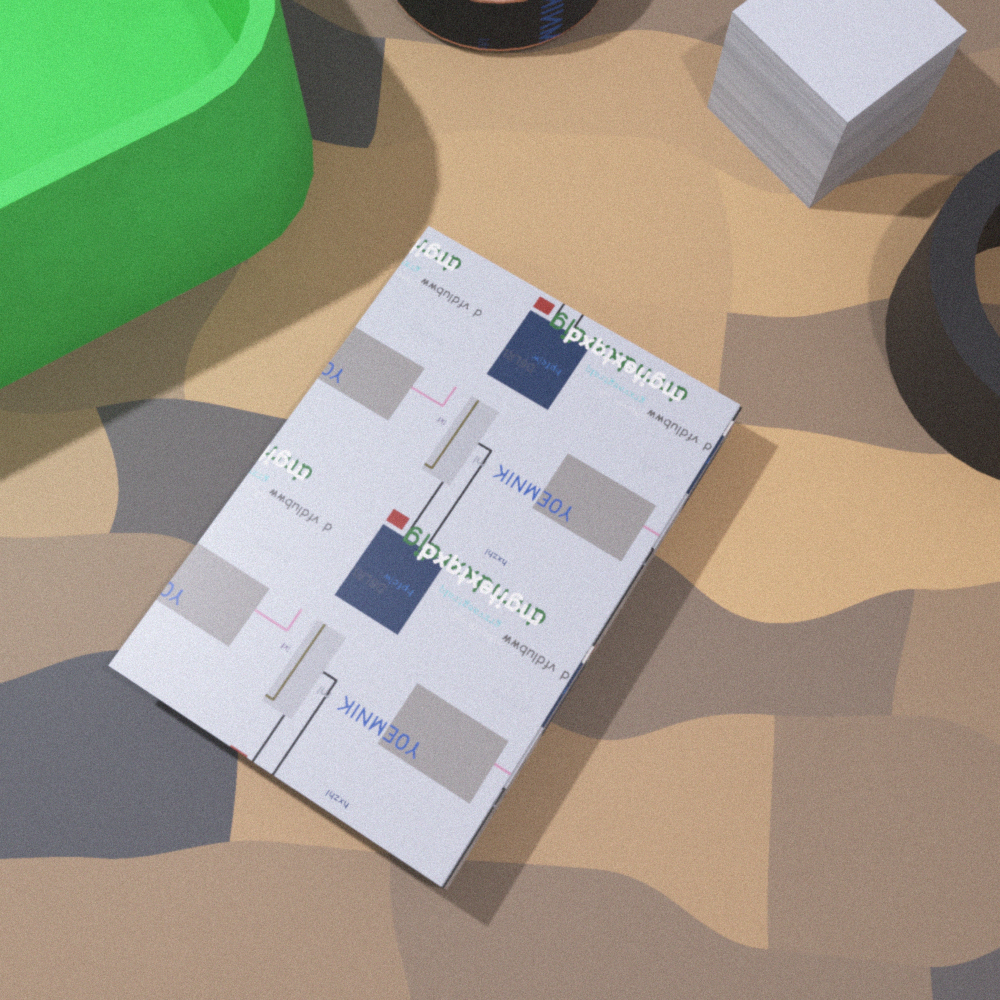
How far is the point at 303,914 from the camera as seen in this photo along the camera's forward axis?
392mm

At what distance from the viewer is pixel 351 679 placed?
389 mm

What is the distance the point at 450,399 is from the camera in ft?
1.362

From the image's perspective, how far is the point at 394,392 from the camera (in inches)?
16.37

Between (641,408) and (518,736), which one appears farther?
(641,408)

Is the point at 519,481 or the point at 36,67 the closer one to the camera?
the point at 519,481

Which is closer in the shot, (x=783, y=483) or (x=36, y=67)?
(x=783, y=483)

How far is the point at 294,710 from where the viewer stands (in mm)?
386

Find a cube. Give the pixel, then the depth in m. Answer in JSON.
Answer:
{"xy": [829, 82], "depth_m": 0.417}

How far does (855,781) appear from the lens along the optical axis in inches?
15.92

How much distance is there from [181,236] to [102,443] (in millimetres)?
73

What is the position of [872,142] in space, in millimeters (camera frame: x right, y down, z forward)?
(126, -121, 451)

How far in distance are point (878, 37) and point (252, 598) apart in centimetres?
26.3

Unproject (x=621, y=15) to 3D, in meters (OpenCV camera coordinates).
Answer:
(0.044, -0.177, 0.486)

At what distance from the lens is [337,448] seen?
16.15 inches

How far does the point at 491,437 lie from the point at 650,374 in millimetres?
54

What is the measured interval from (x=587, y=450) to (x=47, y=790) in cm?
19.4

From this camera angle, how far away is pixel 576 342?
42.1 centimetres
